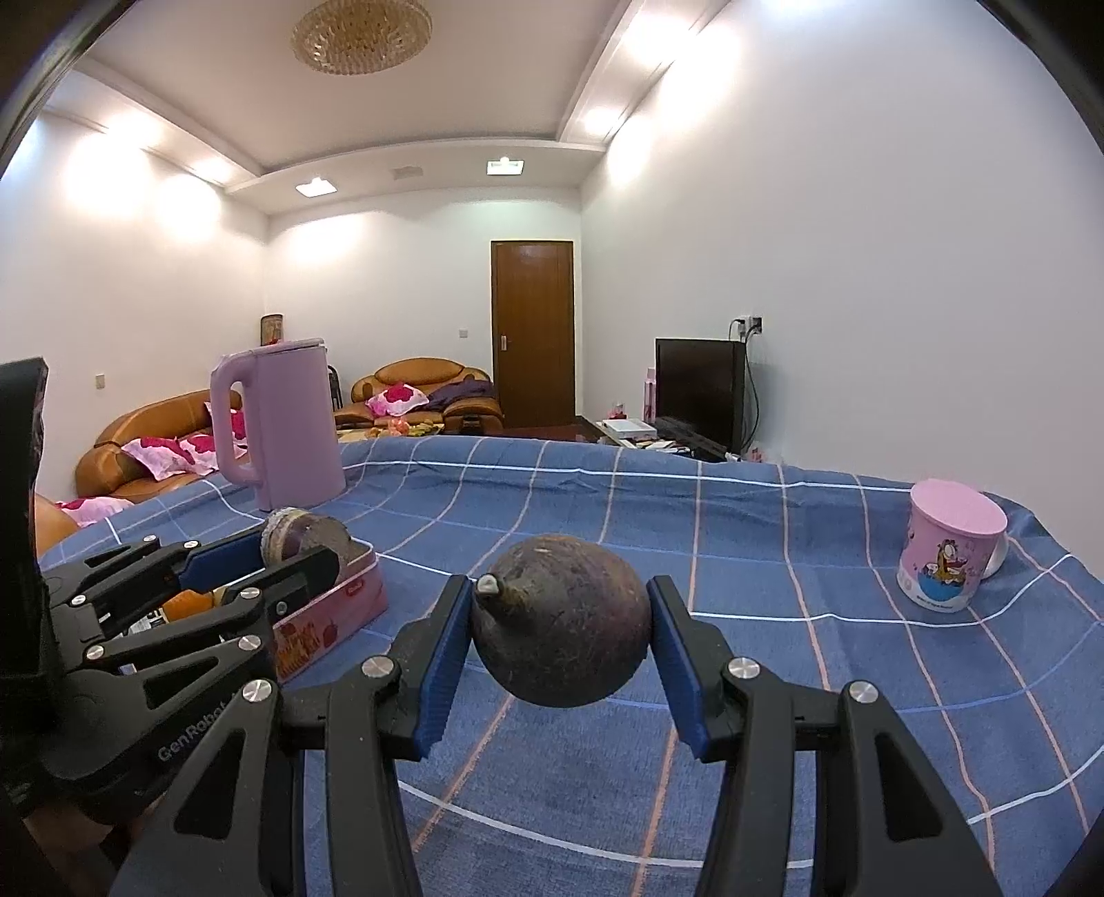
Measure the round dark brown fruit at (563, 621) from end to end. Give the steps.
True size ~ 4.4 cm
Edges: (471, 621), (650, 621)
Size in the image = 650 - 471 = 179 px
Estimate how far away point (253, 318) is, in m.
3.421
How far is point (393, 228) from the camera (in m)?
3.700
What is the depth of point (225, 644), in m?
0.081
